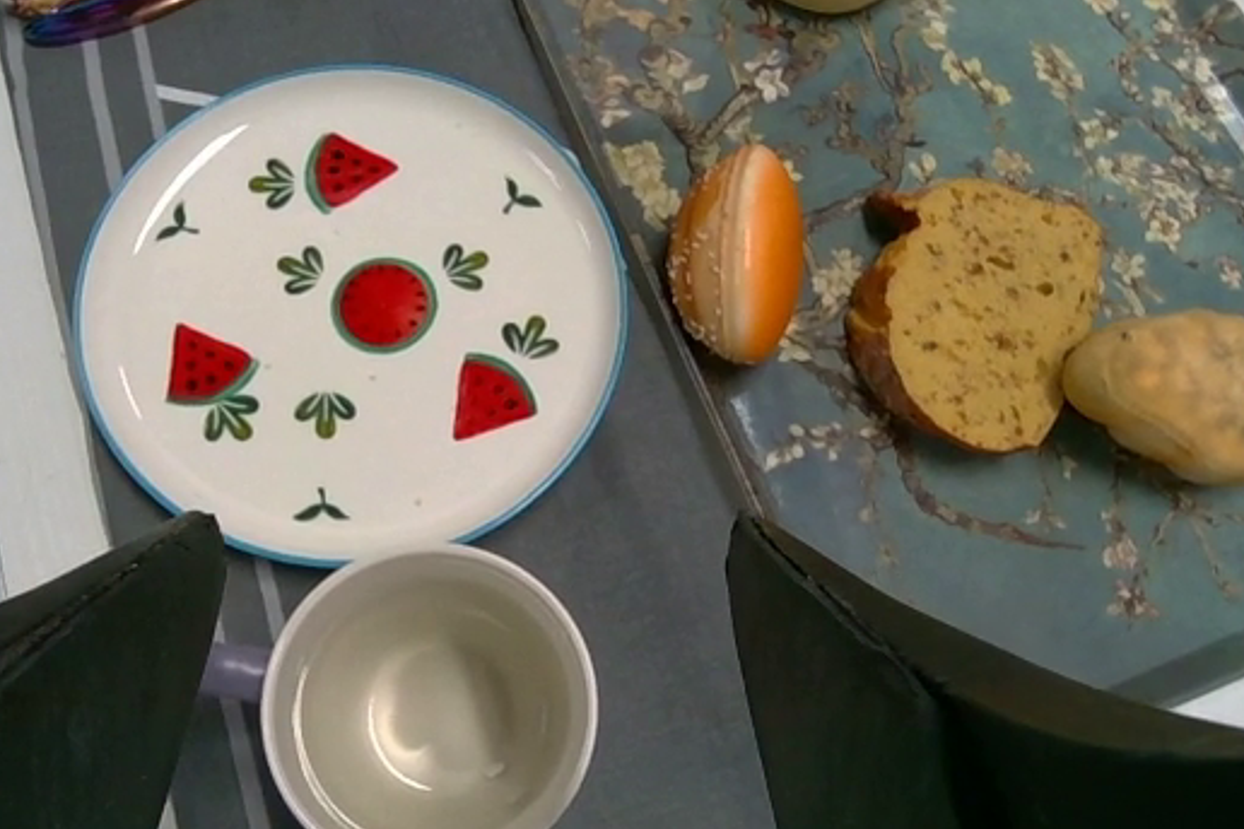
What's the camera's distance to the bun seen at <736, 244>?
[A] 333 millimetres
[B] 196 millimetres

[A] 333 millimetres

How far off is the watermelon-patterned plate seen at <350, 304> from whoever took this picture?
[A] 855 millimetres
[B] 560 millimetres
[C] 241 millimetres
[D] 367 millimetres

[D] 367 millimetres

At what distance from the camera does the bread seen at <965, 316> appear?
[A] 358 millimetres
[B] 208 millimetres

[A] 358 millimetres

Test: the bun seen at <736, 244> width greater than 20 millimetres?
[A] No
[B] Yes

[B] Yes

